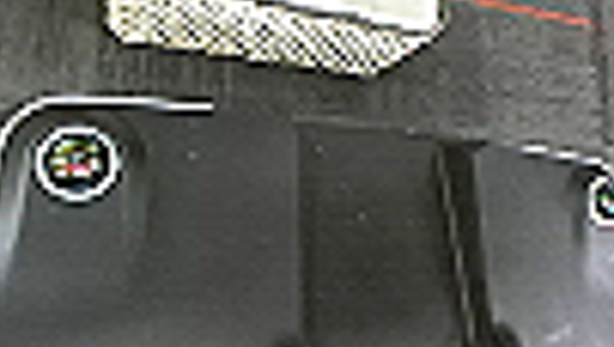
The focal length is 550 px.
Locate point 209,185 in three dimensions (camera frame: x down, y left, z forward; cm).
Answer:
(1.0, 7.8, 45.4)

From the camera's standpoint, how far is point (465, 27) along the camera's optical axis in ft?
3.003

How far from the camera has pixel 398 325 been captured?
51.0 centimetres

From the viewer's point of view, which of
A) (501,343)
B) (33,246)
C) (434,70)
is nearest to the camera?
(33,246)

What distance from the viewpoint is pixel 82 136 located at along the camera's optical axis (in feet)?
1.364

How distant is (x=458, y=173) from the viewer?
0.567 m

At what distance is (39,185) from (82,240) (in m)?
0.048

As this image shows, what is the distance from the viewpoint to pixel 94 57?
2.287 feet

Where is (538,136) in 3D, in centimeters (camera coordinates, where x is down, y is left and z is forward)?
(-6.5, -41.4, 94.1)

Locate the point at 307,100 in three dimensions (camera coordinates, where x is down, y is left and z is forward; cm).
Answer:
(-10.6, -0.1, 79.4)

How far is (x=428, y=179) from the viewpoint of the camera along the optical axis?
22.78 inches

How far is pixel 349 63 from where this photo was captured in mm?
771

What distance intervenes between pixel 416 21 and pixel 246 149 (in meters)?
0.348

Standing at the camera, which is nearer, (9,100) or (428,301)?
(428,301)

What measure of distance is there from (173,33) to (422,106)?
0.399m

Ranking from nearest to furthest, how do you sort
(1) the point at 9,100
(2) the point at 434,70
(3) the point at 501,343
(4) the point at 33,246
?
(4) the point at 33,246
(3) the point at 501,343
(1) the point at 9,100
(2) the point at 434,70

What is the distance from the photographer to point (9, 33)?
0.666m

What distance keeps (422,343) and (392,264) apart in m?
0.079

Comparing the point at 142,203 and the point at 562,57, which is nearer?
the point at 142,203

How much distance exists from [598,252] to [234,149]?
41.2 centimetres

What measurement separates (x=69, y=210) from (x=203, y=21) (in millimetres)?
319

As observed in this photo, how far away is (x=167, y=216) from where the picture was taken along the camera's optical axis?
0.436 m
